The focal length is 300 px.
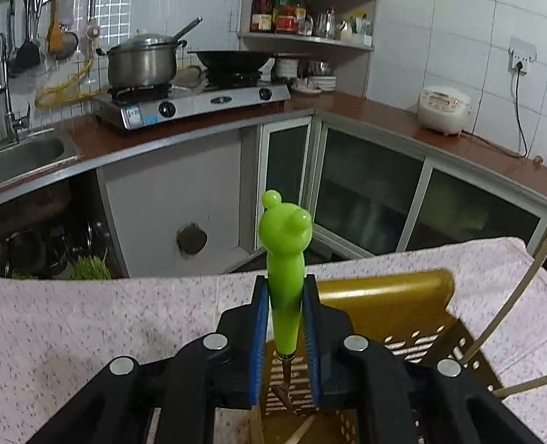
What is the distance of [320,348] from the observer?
0.075 m

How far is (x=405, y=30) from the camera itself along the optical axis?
1292mm

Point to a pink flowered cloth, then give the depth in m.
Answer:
[39,340], 0.251 m

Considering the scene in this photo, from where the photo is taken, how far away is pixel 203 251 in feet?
4.062

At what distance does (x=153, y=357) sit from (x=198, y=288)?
4.30 inches

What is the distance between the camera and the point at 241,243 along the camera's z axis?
1402mm

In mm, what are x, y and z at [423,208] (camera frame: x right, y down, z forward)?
(584, -48, 1085)

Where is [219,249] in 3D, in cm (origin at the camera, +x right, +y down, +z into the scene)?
(-23.5, 11.9, 130.7)

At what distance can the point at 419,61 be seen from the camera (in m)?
1.320

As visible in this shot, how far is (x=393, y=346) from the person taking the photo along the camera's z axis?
18.7 centimetres

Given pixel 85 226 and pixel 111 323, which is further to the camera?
pixel 85 226

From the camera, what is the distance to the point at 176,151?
3.017ft

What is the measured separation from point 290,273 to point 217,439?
0.206m

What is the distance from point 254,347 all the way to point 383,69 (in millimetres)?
1779

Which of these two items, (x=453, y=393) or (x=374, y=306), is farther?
(x=374, y=306)

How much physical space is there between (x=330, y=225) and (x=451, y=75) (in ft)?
3.381

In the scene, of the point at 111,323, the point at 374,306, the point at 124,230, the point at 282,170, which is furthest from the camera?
the point at 282,170

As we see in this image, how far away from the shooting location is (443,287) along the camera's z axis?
0.167 meters
